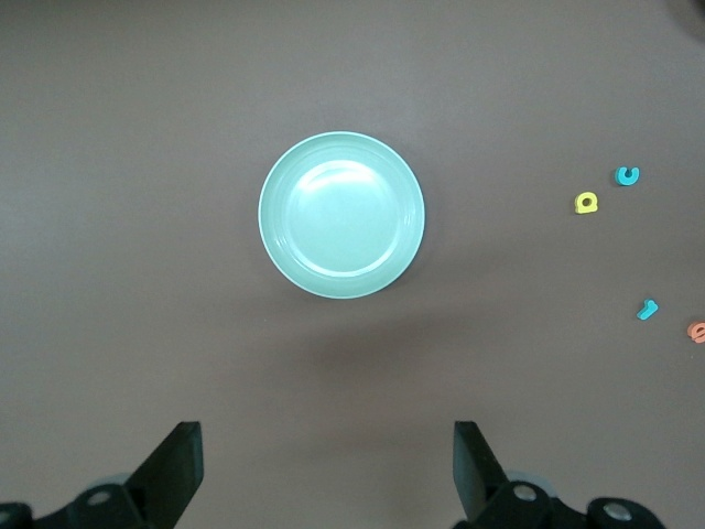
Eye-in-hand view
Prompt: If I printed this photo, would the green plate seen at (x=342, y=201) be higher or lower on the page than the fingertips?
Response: higher

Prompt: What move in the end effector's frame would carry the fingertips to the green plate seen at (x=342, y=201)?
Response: 0.7 centimeters left, 11.4 centimeters up and 37.0 centimeters forward

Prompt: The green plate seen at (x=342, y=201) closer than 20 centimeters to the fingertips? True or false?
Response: false

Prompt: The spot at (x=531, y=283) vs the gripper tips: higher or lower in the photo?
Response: higher

